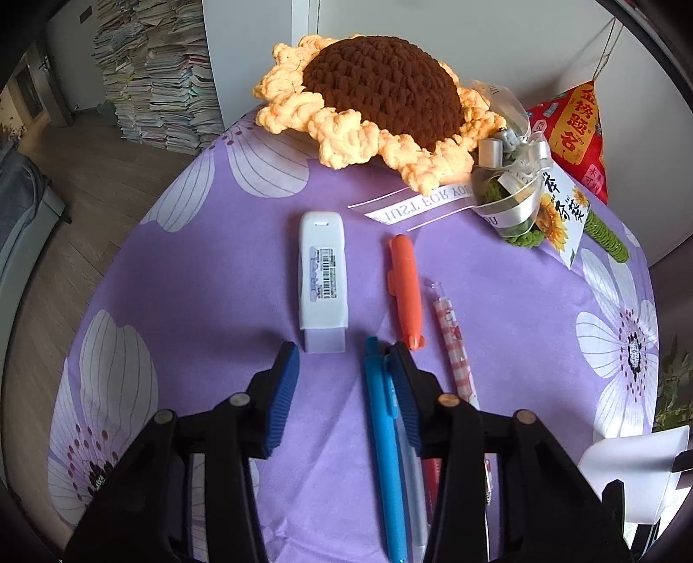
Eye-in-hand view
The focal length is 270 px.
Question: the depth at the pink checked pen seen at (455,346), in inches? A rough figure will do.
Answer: 5

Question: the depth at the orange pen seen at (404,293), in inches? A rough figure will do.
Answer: 5

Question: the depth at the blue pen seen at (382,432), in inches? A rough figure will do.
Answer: 4

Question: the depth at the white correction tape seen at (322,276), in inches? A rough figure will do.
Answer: 5

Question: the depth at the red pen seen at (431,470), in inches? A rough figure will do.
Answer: 4

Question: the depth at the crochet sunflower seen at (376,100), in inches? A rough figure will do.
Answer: 5

